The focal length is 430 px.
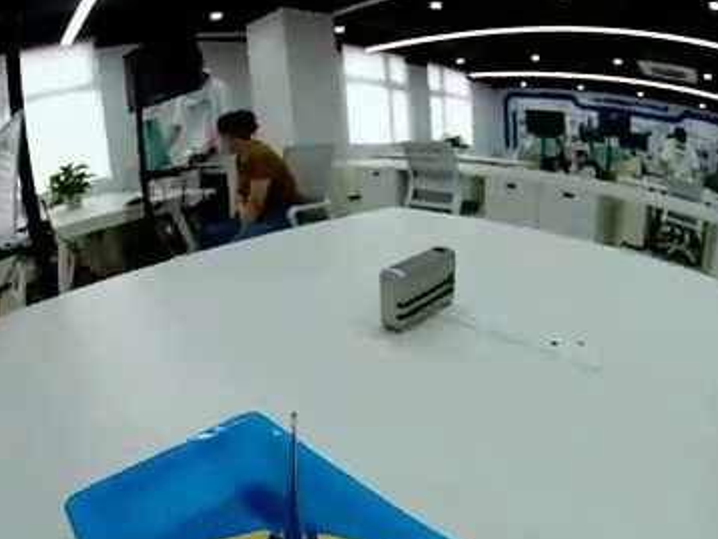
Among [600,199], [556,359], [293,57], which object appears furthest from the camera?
[293,57]

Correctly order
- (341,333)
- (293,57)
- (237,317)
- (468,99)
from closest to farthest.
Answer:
1. (341,333)
2. (237,317)
3. (293,57)
4. (468,99)

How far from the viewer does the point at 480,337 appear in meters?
0.425

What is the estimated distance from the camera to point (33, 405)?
29.3cm

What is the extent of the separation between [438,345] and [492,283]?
0.713ft

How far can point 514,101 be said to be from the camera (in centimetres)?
625.3

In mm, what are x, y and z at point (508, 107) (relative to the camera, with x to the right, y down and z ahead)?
(2470, -2656, 6239)

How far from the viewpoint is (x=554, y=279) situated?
602mm

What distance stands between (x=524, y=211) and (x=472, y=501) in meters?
2.406

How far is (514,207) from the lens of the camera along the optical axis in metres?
2.430

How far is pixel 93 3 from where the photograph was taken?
2.369 m

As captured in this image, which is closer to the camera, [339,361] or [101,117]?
[339,361]

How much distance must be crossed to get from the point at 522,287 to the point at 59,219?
7.470 ft

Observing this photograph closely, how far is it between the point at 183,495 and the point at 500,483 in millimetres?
190

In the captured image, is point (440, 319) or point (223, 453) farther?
point (440, 319)

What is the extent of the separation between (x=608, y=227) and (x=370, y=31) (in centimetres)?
373.1

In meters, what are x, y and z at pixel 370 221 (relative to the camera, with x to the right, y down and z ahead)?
(0.028, -0.115, 1.015)

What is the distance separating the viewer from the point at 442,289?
47.6 centimetres

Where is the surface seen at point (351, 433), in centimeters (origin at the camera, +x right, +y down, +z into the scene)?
(-0.3, 11.5, 28.2)

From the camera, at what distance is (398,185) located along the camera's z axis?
304.8 centimetres

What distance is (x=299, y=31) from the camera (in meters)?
3.362

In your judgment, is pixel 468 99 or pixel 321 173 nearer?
pixel 321 173

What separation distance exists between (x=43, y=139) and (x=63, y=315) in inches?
151.01
